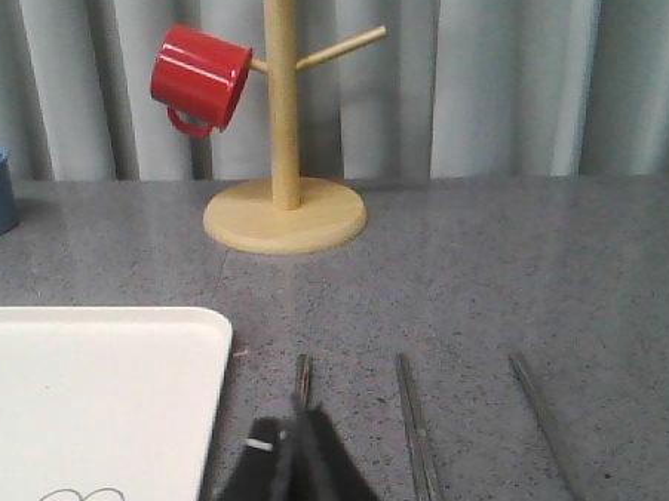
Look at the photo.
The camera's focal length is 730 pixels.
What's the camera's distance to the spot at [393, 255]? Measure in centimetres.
roughly 60.1 cm
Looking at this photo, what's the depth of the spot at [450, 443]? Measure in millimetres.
roughly 405 mm
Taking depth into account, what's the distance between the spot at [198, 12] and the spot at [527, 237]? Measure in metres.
roughly 0.379 m
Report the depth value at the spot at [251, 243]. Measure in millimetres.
roughly 605 mm
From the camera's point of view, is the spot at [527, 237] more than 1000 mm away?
nope
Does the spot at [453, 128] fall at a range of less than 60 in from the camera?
yep
